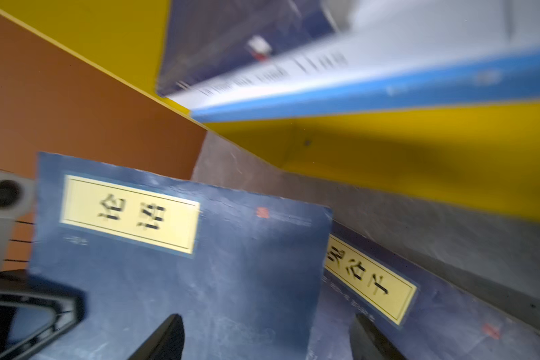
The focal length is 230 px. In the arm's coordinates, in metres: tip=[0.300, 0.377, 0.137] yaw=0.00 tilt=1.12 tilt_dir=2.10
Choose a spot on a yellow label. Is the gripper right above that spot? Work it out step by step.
Yellow label: at (139, 215)
Going straight down, the gripper lands at: (375, 315)
Offset right in the image ≈ -0.074 m
Offset up in the image ≈ 0.056 m
Image right, in the arm's axes = (cos(yaw), sin(yaw)) = (cos(0.00), sin(0.00)) = (1.000, 0.000)
Image up, in the arm's axes = (-sin(yaw), cos(yaw)) = (0.000, 1.000)
Move = offset right × image right + offset up × image up = -0.074 × (1.000, 0.000) + 0.056 × (0.000, 1.000) = (-0.074, 0.056) m
Goal = tip + move = (0.300, 0.377) + (-0.074, 0.056) = (0.226, 0.433) m
Length of the move = √((-0.074)² + 0.056²) = 0.093 m
Lined up (within 0.02 m)? 0.093 ≥ 0.02, so no
